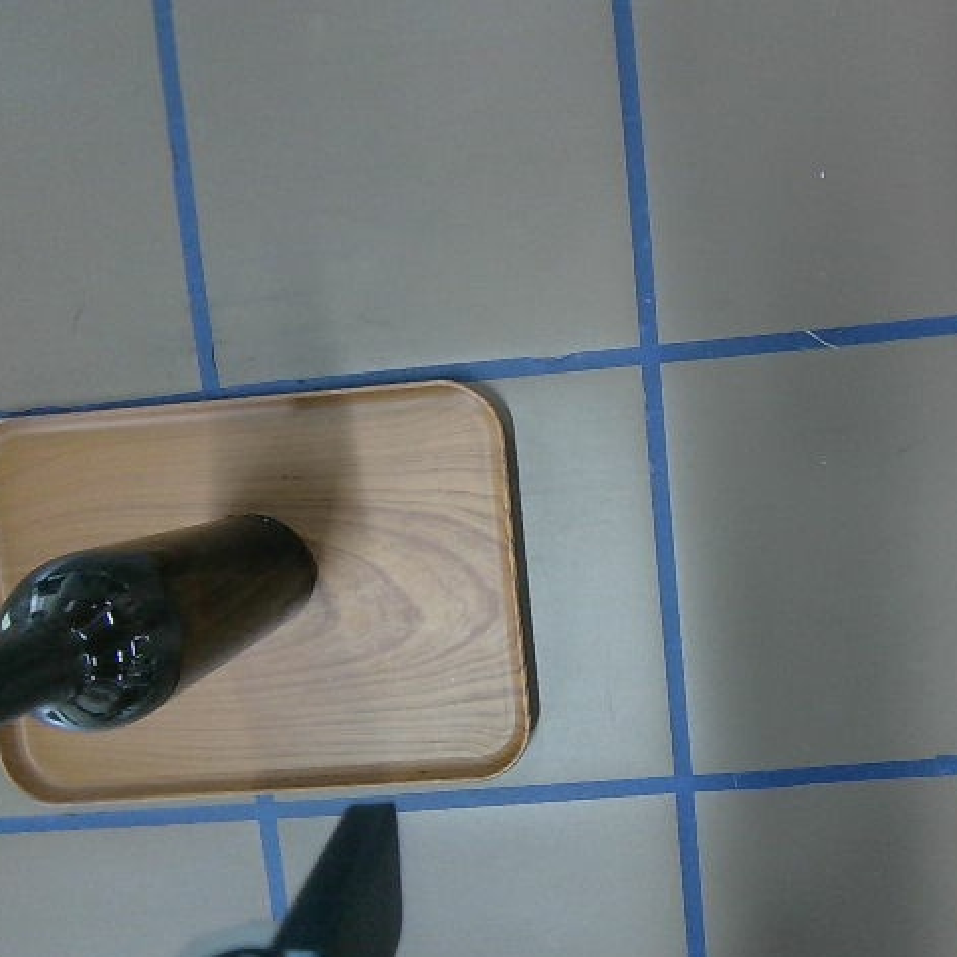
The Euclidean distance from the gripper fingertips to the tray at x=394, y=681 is 395 mm.
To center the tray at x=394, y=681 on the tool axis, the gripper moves 134 mm left and 93 mm down.
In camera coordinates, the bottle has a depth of 358 mm.
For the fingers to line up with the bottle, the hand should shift 202 mm left.
